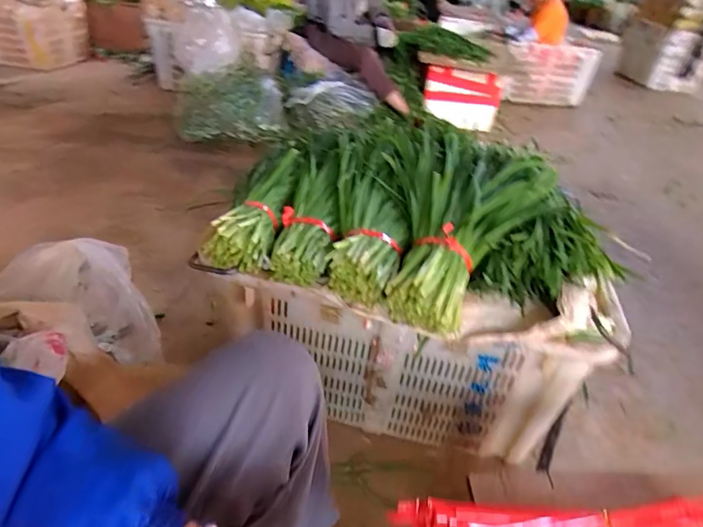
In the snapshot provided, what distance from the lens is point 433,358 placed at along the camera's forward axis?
0.724 metres

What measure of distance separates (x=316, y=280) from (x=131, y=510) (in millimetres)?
419

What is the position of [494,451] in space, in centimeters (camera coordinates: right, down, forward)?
(25.9, 34.1, 83.9)

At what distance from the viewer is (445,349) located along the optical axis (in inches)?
27.84

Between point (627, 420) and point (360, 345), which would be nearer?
point (360, 345)

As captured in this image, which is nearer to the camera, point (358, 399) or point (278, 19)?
point (358, 399)

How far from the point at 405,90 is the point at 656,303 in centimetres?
155.6

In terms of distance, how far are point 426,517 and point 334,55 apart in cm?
231.4

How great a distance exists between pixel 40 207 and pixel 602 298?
5.530 ft

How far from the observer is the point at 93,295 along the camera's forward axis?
40.56 inches

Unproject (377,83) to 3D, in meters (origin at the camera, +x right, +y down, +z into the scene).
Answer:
(0.128, -0.893, 2.330)

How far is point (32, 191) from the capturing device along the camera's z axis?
160.9 cm

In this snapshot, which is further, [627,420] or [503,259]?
[627,420]

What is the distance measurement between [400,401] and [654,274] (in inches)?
38.30

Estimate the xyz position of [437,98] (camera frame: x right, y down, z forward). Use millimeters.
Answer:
(426, -822, 2327)

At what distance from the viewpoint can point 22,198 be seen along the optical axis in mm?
1604

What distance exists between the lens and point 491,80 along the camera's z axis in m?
2.177

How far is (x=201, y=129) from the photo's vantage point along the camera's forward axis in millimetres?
1895

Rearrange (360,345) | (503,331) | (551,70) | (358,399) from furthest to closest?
1. (551,70)
2. (358,399)
3. (360,345)
4. (503,331)

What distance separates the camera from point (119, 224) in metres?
1.458

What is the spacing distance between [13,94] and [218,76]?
101.9 cm

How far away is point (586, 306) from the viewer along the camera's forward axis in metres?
0.626

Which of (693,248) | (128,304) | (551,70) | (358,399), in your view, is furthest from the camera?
(551,70)
